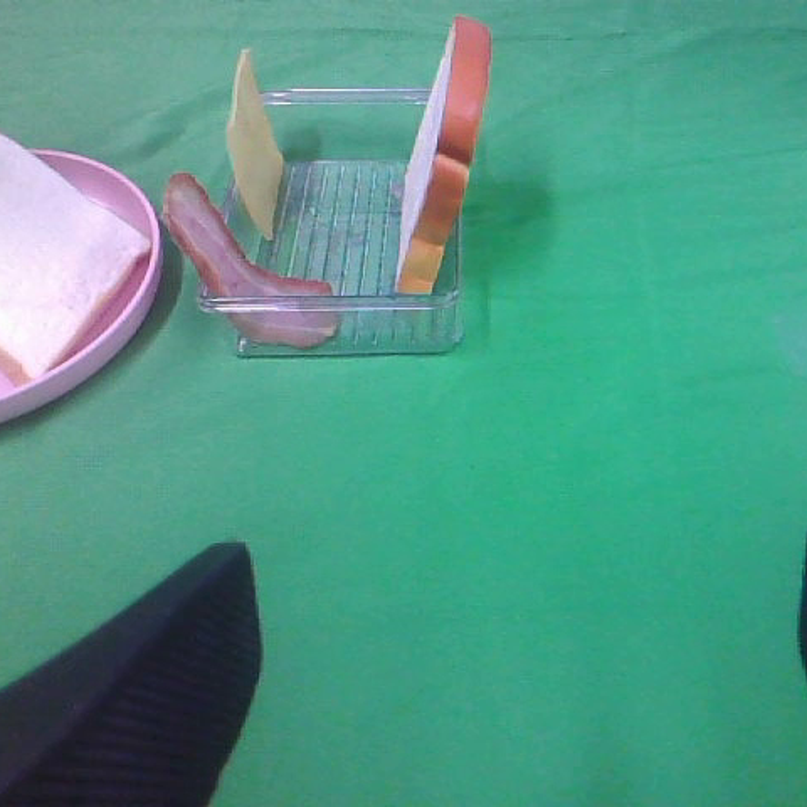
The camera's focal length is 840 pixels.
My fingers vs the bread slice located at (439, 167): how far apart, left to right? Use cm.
3.3 centimeters to the left to line up with the bread slice located at (439, 167).
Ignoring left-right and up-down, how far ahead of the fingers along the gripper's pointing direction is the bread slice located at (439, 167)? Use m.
I'd say 0.327 meters.
